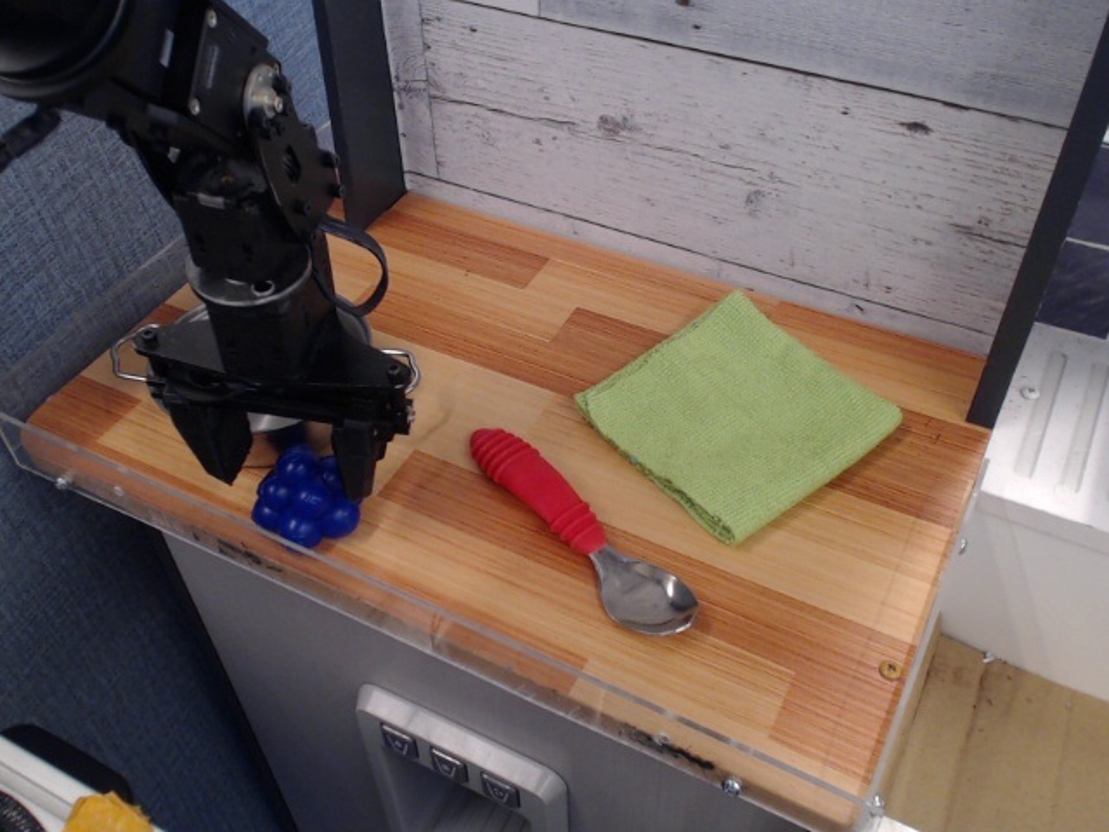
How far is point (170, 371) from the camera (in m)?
0.39
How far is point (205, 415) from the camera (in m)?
0.39
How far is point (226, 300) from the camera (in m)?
0.34
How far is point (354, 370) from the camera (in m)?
0.38
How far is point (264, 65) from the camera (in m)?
0.29
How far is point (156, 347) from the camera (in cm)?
38.3
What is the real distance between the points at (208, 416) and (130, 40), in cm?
19.9
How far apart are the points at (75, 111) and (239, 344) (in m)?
0.11
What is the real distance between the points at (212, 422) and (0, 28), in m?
0.21
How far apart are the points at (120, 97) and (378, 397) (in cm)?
16.4
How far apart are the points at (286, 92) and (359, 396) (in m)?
0.12
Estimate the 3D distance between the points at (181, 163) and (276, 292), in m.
0.05
